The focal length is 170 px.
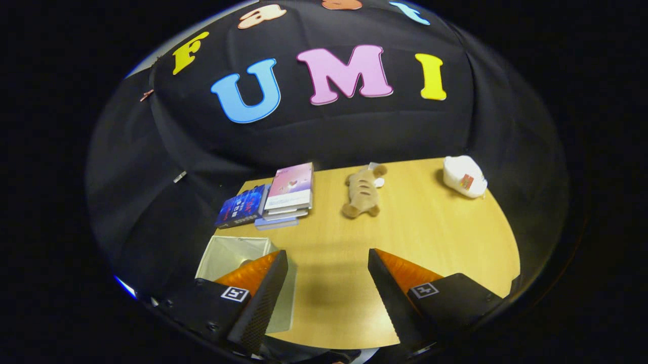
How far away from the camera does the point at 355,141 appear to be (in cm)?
73.4

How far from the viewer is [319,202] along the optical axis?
0.640 m

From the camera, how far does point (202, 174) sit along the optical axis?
85.5 cm

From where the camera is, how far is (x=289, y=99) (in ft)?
1.957

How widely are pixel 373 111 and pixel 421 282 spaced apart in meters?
0.721

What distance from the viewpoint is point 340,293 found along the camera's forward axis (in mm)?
333

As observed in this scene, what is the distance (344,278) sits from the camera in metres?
0.366

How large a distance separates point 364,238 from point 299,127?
0.588 meters

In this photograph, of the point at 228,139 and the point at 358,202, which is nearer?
the point at 358,202

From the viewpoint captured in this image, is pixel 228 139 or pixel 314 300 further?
pixel 228 139

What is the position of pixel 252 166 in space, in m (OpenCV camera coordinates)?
(-0.447, -0.151, 0.892)

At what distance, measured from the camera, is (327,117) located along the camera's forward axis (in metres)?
0.657

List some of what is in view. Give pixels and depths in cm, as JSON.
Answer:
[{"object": "tan plush animal", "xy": [362, 190], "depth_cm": 53.4}, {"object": "wooden table", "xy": [435, 237], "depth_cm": 37.9}, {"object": "white plush toy", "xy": [464, 177], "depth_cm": 40.2}, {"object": "dark blue book", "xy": [242, 205], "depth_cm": 60.9}]

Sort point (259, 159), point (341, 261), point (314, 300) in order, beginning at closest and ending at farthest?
point (314, 300) < point (341, 261) < point (259, 159)

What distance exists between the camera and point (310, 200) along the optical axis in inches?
20.53

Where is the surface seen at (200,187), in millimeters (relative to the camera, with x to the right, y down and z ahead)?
(-859, -9, 864)

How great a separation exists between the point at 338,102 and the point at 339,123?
108mm

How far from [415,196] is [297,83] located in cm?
68.2
